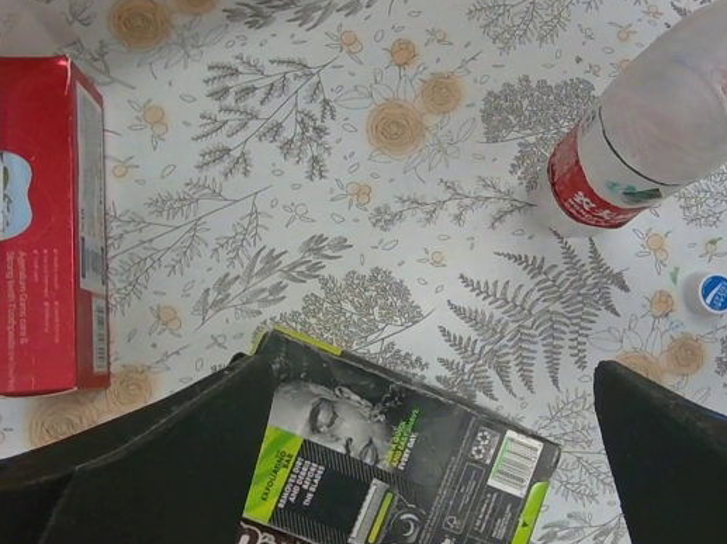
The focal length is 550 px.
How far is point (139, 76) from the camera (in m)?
0.358
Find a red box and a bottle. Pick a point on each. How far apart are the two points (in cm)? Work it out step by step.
Red box: at (51, 228), depth ≈ 29.6 cm
Bottle: at (708, 87), depth ≈ 20.4 cm
Difference in the image plane ≈ 31.3 cm
Depth difference = 29.6 - 20.4 = 9.2 cm
Straight-line distance = √(difference in the image plane² + depth difference²) = √(31.3² + 9.2²) = 32.6 cm
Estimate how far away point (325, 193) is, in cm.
36.5
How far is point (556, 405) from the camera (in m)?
0.369
